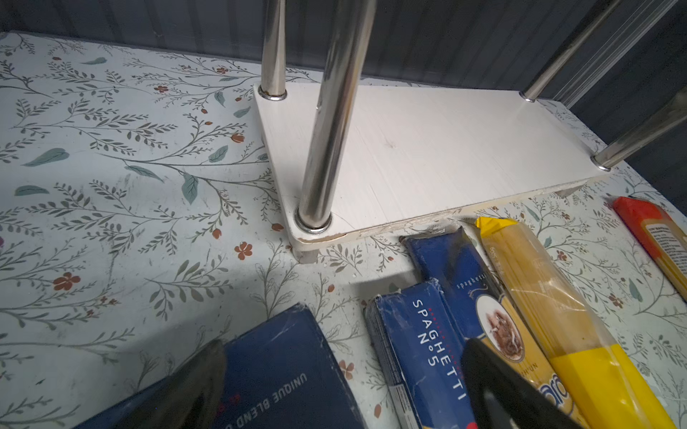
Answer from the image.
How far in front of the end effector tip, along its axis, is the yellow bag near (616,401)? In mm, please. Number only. 52
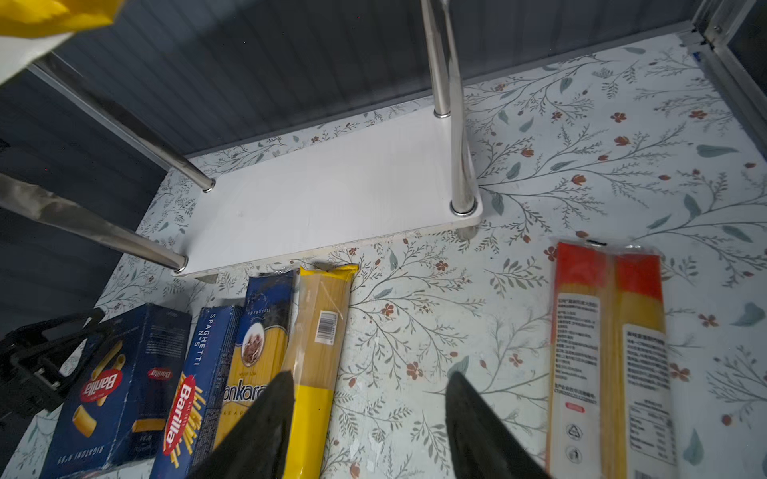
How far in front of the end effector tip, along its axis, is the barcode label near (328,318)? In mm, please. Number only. 205
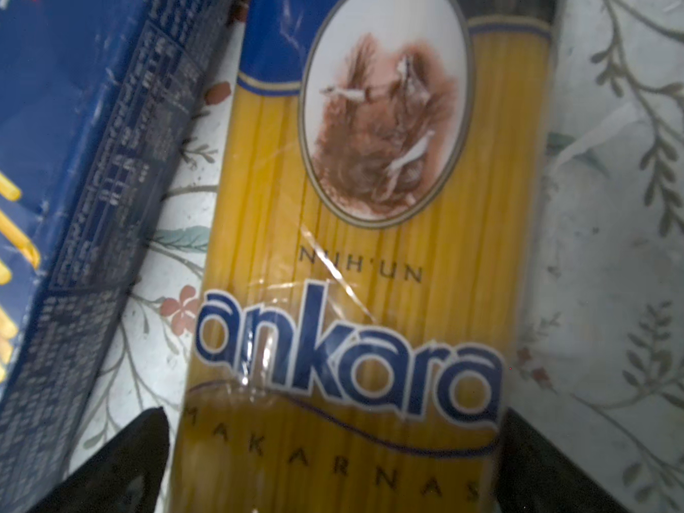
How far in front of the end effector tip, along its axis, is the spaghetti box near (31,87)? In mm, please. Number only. 22
